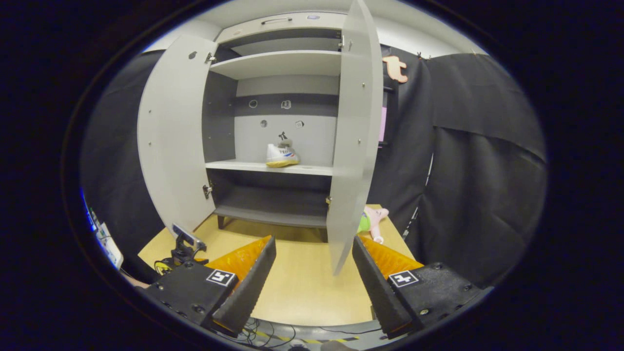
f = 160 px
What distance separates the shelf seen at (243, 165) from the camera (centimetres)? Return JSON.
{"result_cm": 47.3}

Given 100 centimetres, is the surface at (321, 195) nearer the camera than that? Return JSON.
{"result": true}

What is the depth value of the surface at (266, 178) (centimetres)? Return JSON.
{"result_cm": 76.3}

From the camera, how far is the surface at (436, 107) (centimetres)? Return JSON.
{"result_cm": 71.6}

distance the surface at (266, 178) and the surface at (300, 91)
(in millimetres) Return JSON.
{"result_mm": 503}

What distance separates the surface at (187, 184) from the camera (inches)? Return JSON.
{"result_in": 14.7}

